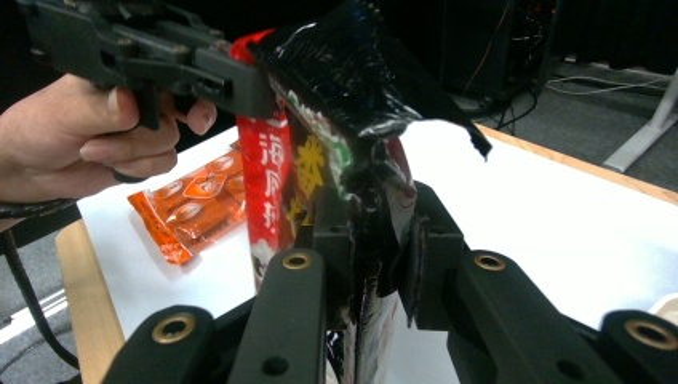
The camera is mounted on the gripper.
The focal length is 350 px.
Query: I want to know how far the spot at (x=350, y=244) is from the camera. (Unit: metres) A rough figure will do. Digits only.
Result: 0.08
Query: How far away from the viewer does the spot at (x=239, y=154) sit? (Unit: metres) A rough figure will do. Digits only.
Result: 0.52
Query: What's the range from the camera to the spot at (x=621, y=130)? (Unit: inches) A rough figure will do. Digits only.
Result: 58
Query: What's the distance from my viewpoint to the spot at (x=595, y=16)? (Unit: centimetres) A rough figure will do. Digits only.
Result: 176
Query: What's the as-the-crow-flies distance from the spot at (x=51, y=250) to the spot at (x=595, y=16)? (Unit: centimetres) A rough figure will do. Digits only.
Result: 274
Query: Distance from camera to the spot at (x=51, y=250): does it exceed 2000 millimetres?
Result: no
